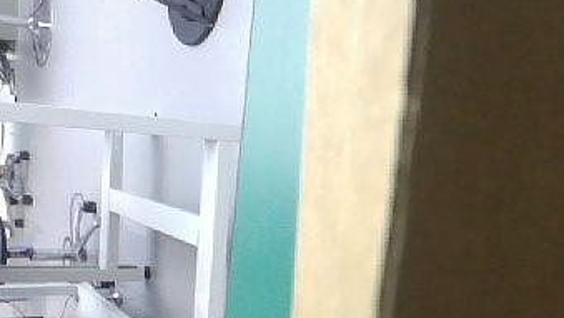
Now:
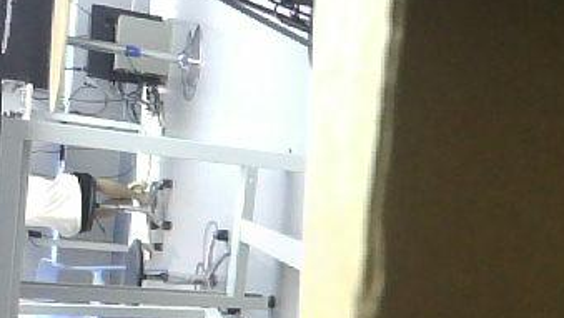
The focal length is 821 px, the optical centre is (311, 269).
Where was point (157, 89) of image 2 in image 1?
[6, 55]
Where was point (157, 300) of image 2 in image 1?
[23, 278]
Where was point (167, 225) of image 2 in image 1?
[27, 199]
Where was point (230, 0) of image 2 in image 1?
out of view
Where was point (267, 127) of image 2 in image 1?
[130, 92]
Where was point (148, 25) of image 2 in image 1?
out of view
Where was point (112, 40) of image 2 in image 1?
out of view
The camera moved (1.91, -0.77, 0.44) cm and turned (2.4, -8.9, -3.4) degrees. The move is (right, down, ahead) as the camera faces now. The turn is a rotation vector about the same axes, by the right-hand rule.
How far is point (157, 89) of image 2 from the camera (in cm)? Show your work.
Same point in image 1: (6, 55)
Lens distortion: small
With the camera's turn undone = (6, 55) rotated by (-2.4, 8.9, 3.4) degrees = (158, 87)
Disparity in y = 87 - 89 = -2 px, too small to triangulate
Depth ~ 568.0 cm
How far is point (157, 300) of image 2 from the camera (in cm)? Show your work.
Same point in image 1: (23, 278)
Lens distortion: small
With the camera's turn undone = (23, 278) rotated by (-2.4, 8.9, 3.4) degrees = (159, 299)
Disparity in x = 159 - 157 = 2 px, too small to triangulate
Depth ~ 363.4 cm
